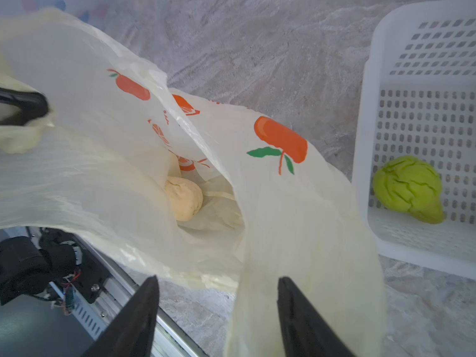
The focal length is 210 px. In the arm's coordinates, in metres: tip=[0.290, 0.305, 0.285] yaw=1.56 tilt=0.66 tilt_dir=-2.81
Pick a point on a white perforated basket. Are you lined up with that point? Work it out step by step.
White perforated basket: at (453, 57)
Where the gripper would land if it went straight down: (262, 227)
Offset right in the picture: about 0.251 m
Offset up in the picture: about 0.214 m
Picture right, in the arm's axes = (cos(yaw), sin(yaw)) = (cos(1.56), sin(1.56)) = (0.011, 1.000)
Picture up, in the arm's axes = (-sin(yaw), cos(yaw)) = (-1.000, 0.011)
Move = offset right * picture right + offset up * picture up = 0.251 * (0.011, 1.000) + 0.214 * (-1.000, 0.011) = (-0.211, 0.253) m
Goal = tip + move = (0.290, 0.305) + (-0.211, 0.253) = (0.079, 0.558) m
Distance to move = sqrt((-0.211)^2 + 0.253^2) = 0.329 m
Lined up (within 0.02 m)? 0.329 >= 0.02, so no
